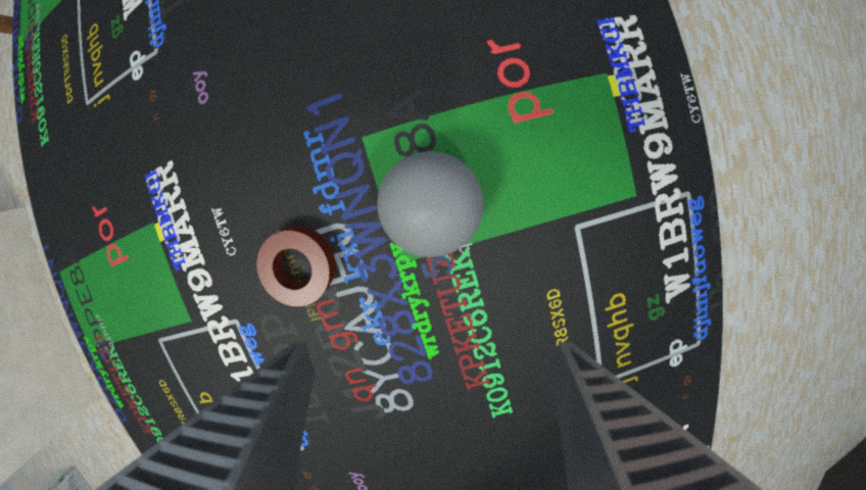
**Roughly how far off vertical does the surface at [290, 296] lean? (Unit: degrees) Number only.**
90

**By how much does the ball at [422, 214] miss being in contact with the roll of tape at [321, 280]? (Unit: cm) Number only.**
5.2

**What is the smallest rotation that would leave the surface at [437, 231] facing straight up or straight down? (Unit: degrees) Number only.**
22

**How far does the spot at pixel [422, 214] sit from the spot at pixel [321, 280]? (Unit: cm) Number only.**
10.5

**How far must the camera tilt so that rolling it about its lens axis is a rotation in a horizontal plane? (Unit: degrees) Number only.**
13

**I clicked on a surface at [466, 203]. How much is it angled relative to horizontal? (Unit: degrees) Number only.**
40

